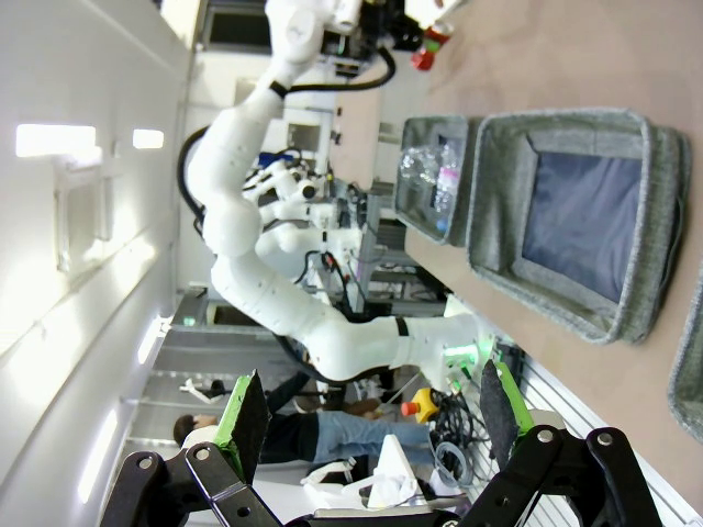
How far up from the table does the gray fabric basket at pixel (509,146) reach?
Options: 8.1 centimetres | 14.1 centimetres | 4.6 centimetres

8.1 centimetres

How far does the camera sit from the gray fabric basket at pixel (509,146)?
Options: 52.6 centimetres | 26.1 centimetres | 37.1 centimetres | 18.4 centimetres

52.6 centimetres

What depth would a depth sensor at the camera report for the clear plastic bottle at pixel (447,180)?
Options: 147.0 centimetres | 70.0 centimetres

70.0 centimetres

